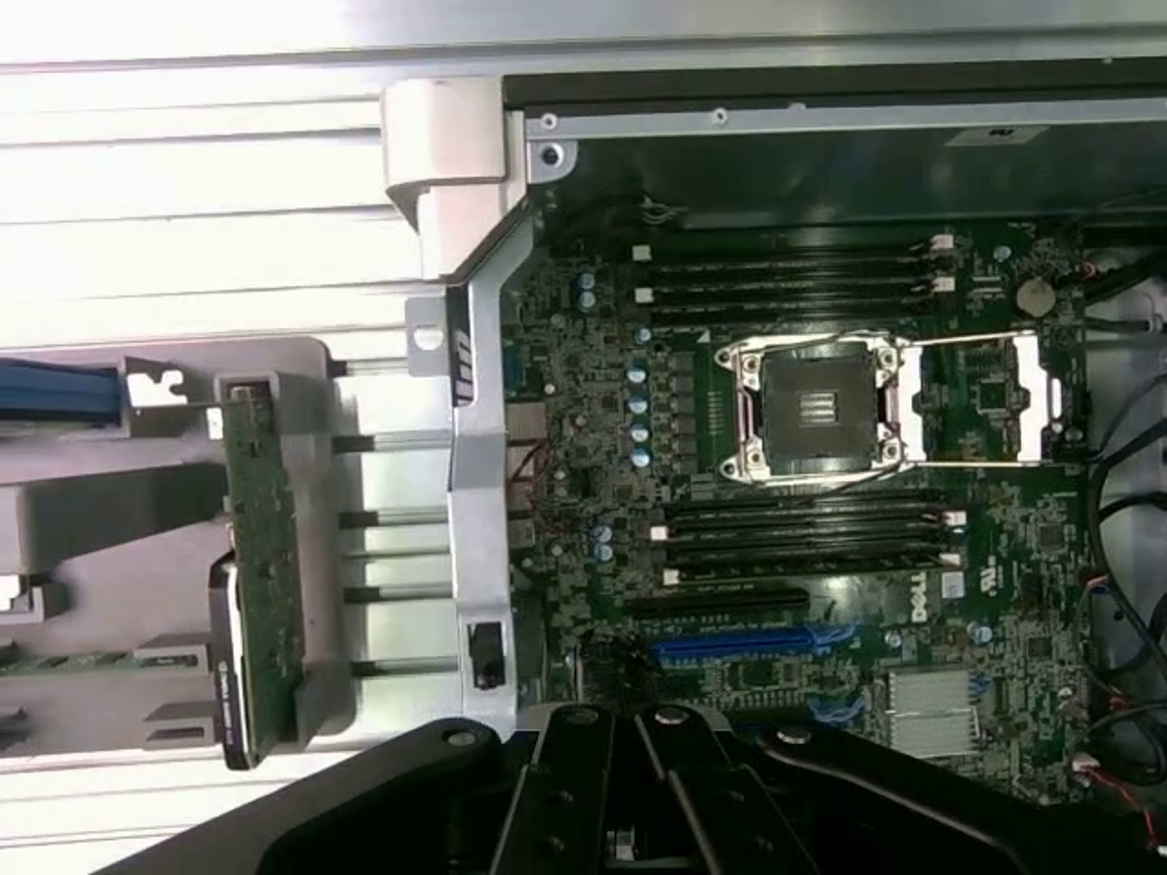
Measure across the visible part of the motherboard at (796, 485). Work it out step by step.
Actual size: about 24.3 cm
Edge pixels: (792, 230), (800, 707)
Size in the image = sqrt((800 - 792)^2 + (707 - 230)^2) = 477 px
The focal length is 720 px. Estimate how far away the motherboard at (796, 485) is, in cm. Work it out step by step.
Distance from the camera = focal length * actual size / size in the image = 720 * 24.3 / 477 = 36.7 cm
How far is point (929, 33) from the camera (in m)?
0.369
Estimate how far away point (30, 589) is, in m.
0.355
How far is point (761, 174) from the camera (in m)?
0.266
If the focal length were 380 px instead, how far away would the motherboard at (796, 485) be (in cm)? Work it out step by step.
Distance from the camera = focal length * actual size / size in the image = 380 * 24.3 / 477 = 19.4 cm
